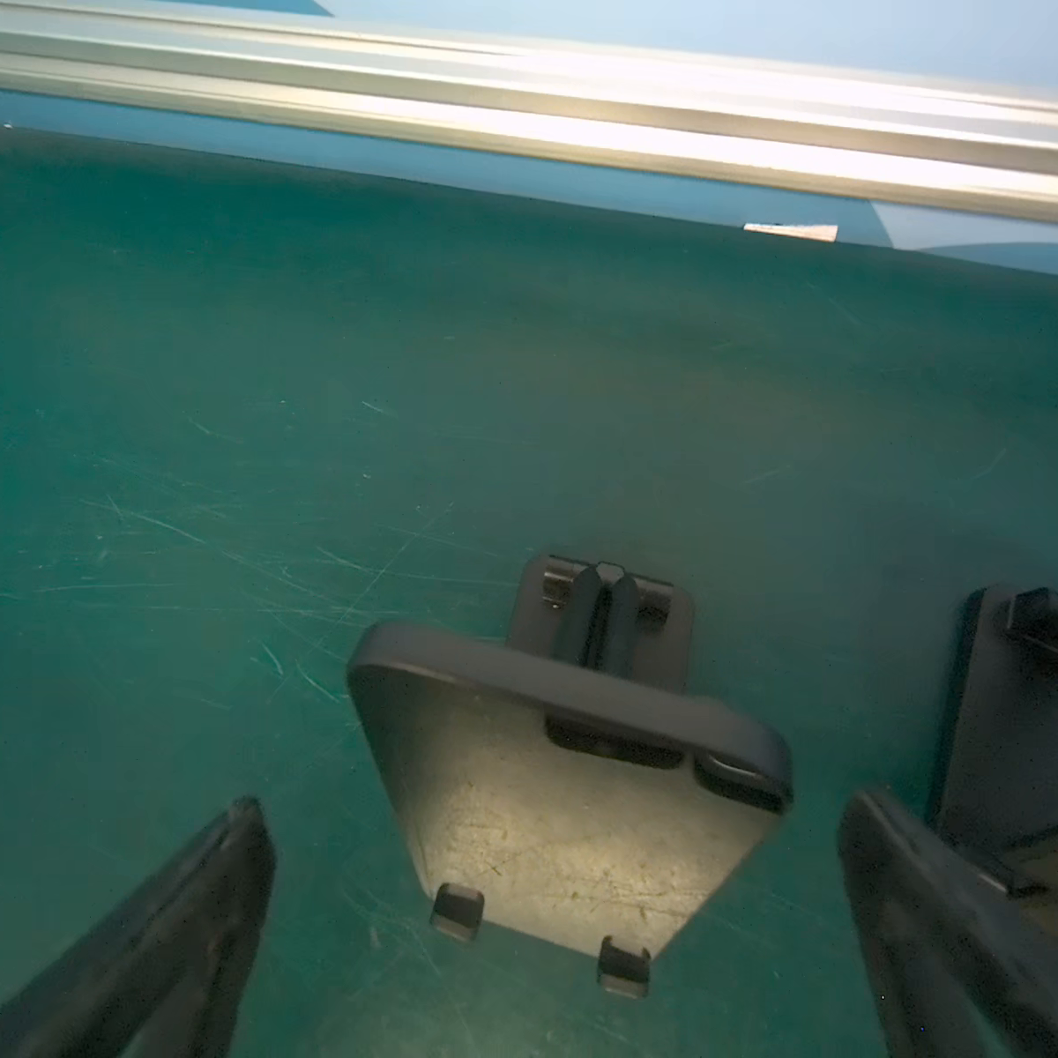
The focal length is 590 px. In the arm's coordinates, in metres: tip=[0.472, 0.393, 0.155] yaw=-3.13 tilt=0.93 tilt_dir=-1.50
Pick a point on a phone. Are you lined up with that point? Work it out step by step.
Phone: at (517, 787)
Where the gripper would land, going straight down: (547, 846)
Error right in the picture ≈ -0.005 m
Error up in the picture ≈ 0.009 m
Picture right, in the arm's axes = (cos(yaw), sin(yaw)) = (cos(-3.13), sin(-3.13)) = (-1.000, -0.012)
Picture up, in the arm's axes = (-sin(yaw), cos(yaw)) = (0.012, -1.000)
Move = error right × picture right + error up × picture up = -0.005 × (-1.000, -0.012) + 0.009 × (0.012, -1.000) = (0.005, -0.009) m
Target = tip + move = (0.472, 0.393) + (0.005, -0.009) = (0.477, 0.384) m
Distance to move = √(0.005² + (-0.009)²) = 0.010 m
Lined up (within 0.02 m)? 0.010 < 0.02, so yes
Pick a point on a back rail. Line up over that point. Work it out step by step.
Back rail: at (609, 120)
Where the gripper would land, going straight down: (547, 846)
Error right in the picture ≈ 0.024 m
Error up in the picture ≈ 0.256 m
Picture right, in the arm's axes = (cos(yaw), sin(yaw)) = (cos(-3.13), sin(-3.13)) = (-1.000, -0.012)
Picture up, in the arm's axes = (-sin(yaw), cos(yaw)) = (0.012, -1.000)
Move = error right × picture right + error up × picture up = 0.024 × (-1.000, -0.012) + 0.256 × (0.012, -1.000) = (-0.021, -0.256) m
Target = tip + move = (0.472, 0.393) + (-0.021, -0.256) = (0.451, 0.137) m
Distance to move = √((-0.021)² + (-0.256)²) = 0.257 m
Lined up to begin with (within 0.02 m)? 0.257 ≥ 0.02, so no
